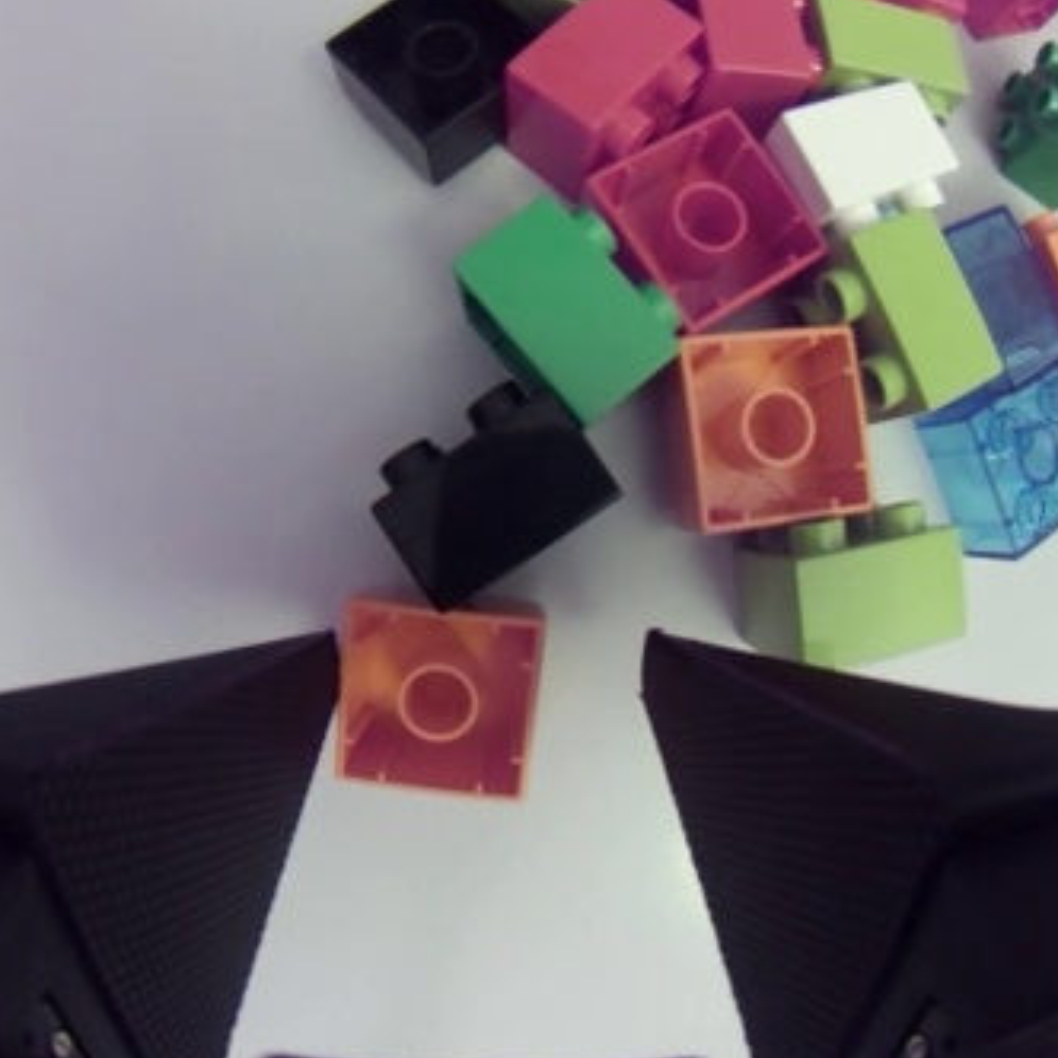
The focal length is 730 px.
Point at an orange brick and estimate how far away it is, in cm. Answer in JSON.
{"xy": [441, 670], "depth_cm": 11.3}
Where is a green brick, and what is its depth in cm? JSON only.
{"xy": [575, 326], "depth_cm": 10.4}
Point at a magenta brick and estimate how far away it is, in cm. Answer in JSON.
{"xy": [603, 81], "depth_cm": 10.6}
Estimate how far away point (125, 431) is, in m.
0.136
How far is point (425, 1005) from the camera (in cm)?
12.8
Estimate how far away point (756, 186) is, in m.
0.117
